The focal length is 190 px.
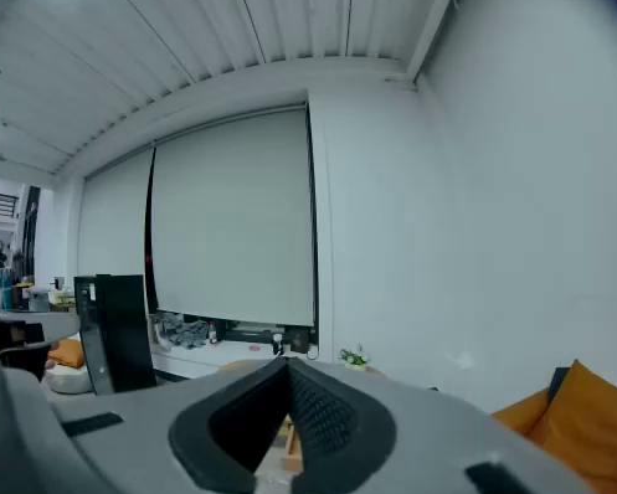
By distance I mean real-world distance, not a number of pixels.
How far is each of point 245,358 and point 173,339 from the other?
0.68 metres

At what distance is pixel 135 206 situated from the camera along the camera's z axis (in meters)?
1.61

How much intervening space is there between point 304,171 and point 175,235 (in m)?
1.35

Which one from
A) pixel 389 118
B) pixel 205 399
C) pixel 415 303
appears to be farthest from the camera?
pixel 389 118

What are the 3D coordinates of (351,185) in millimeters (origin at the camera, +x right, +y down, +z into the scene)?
(309, -435, 1301)

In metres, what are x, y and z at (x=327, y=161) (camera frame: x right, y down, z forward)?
(0.142, -0.624, 1.333)

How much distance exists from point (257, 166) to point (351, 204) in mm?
860

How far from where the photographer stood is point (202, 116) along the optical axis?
1.52 metres

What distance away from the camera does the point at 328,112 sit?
137.8 cm

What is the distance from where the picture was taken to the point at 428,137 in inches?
50.86

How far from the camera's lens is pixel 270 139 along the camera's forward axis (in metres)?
1.54

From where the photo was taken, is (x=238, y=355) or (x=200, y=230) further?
(x=200, y=230)

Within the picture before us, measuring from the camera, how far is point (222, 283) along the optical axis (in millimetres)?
1462

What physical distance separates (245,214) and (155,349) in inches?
59.82

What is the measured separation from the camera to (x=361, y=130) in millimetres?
1340

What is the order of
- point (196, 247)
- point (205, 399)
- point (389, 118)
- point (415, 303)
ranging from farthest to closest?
point (196, 247)
point (389, 118)
point (415, 303)
point (205, 399)

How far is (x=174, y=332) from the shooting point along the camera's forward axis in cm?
126.3

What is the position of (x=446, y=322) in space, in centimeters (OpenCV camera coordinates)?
(101.0, 51.3, 114.0)

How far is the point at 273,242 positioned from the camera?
144.1cm

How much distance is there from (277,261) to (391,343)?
40.65 inches

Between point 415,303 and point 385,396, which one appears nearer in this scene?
point 385,396

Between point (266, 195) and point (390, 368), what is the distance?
1.63 metres

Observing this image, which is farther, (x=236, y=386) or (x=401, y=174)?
(x=401, y=174)
